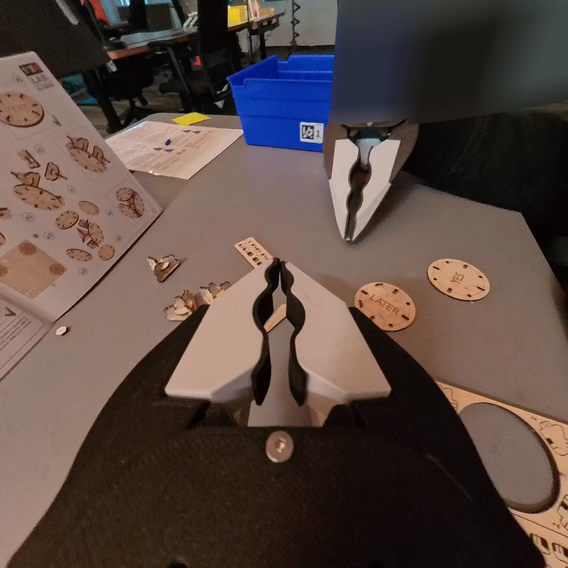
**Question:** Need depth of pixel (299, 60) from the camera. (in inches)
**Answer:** About 19.4 inches.

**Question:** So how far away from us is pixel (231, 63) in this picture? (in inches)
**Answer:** About 80.7 inches.

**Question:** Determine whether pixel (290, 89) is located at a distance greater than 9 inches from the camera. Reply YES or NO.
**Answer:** YES.

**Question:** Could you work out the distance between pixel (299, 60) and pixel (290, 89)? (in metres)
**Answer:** About 0.209 metres.

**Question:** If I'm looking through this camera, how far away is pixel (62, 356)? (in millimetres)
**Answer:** About 202 millimetres.

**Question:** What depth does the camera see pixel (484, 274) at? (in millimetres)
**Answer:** About 235 millimetres.

